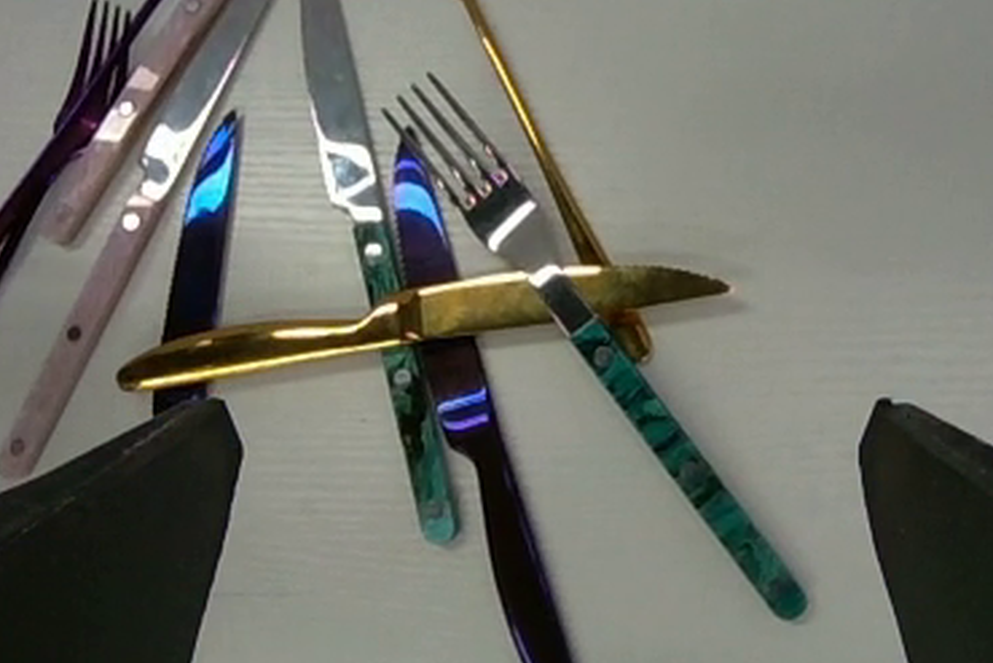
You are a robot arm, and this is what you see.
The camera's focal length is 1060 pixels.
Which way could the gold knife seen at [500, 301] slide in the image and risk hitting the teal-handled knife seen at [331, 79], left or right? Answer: Left.
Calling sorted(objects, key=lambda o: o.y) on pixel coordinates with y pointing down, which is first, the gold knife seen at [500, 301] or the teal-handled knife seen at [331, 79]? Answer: The teal-handled knife.
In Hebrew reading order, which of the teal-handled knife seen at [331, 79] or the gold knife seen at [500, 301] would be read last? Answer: The teal-handled knife.
